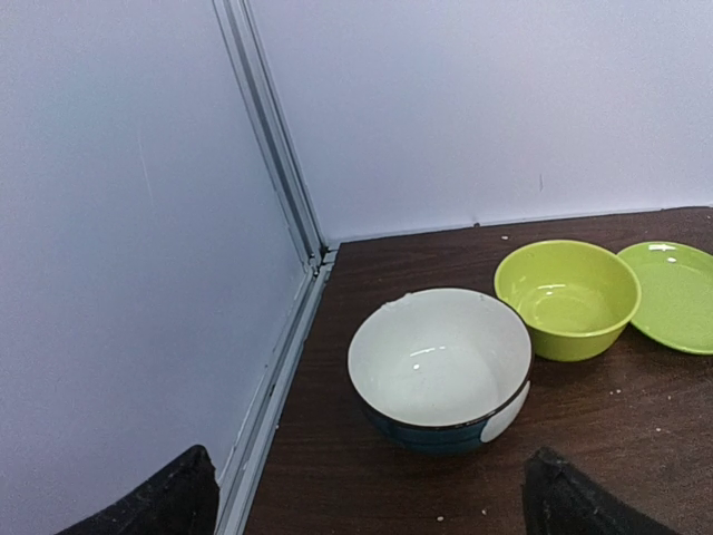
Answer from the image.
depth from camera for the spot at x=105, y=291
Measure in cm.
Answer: 19.7
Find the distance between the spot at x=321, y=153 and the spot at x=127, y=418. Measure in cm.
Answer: 37.2
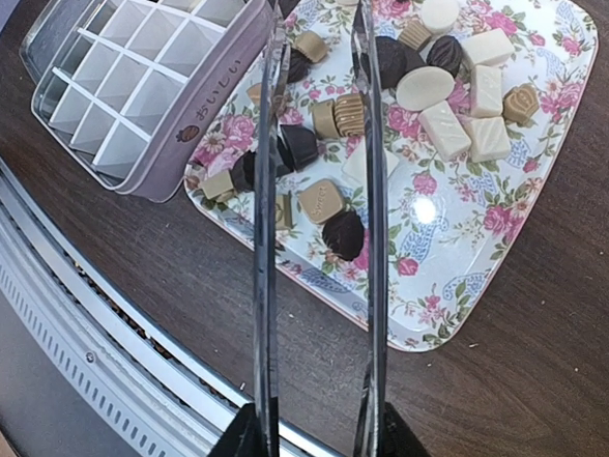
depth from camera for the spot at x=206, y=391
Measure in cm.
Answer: 25.0
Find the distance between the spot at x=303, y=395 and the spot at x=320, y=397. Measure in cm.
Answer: 1.2
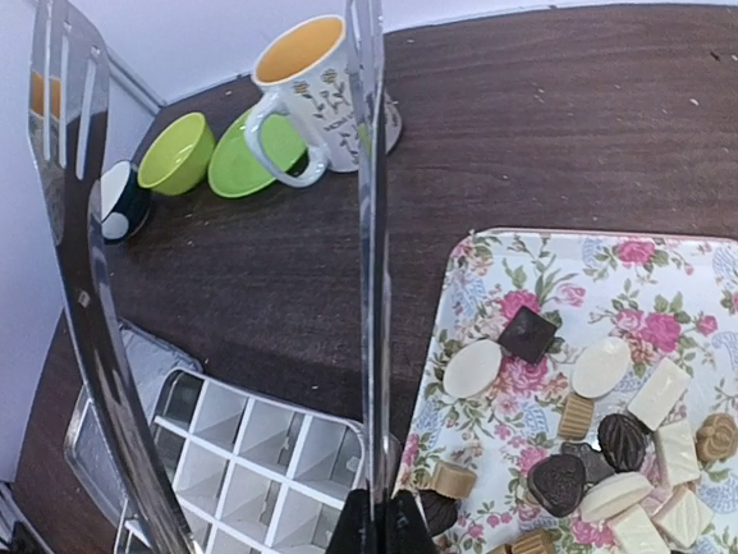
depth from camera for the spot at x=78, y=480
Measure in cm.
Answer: 38.0
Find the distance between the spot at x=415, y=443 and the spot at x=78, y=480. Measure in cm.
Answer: 40.5
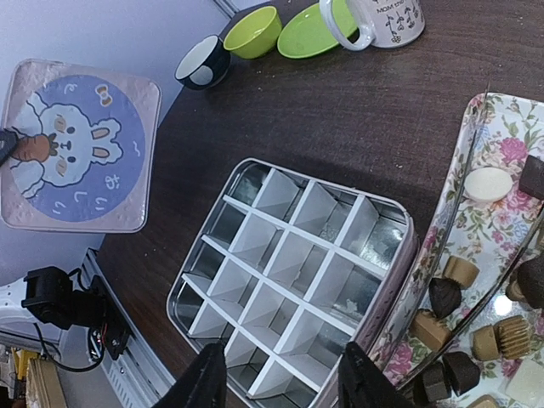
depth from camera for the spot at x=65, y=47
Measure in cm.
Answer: 43.1
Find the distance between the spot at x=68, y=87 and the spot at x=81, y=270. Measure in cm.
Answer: 49.2
